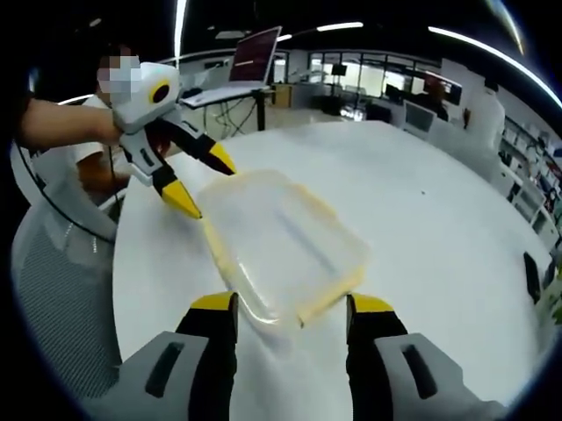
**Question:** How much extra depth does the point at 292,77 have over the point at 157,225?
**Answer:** 4.001 m farther.

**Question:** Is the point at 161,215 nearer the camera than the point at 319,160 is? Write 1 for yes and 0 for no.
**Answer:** 1

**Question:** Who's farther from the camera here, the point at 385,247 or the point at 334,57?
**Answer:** The point at 334,57 is deeper.

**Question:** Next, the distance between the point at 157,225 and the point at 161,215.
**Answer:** They're about 0.026 m apart.

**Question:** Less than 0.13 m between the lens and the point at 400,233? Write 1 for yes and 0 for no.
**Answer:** 0

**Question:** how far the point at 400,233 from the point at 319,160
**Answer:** 0.249 m or so.

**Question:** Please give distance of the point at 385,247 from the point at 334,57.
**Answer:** Roughly 5.582 m.

